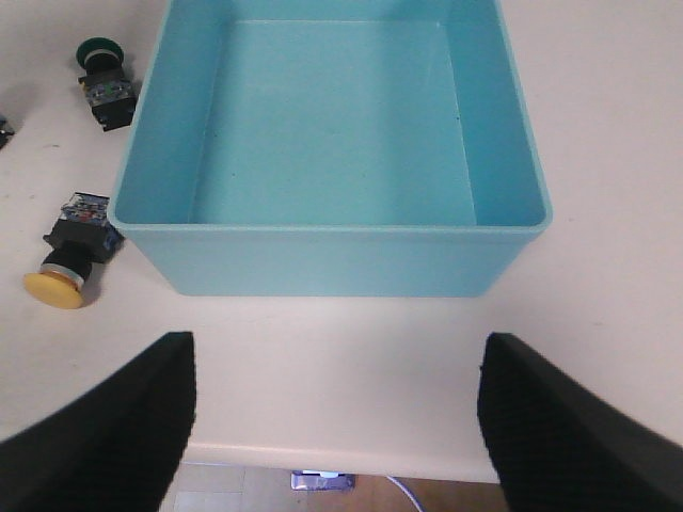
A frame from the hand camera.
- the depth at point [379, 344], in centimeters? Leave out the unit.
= 34.9
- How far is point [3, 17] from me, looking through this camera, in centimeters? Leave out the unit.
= 52.1
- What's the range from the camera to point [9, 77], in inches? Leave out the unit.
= 18.9
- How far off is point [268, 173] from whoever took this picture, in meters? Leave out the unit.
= 0.417
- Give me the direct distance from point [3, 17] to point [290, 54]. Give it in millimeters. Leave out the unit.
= 295
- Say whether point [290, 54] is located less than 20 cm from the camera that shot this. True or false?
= false
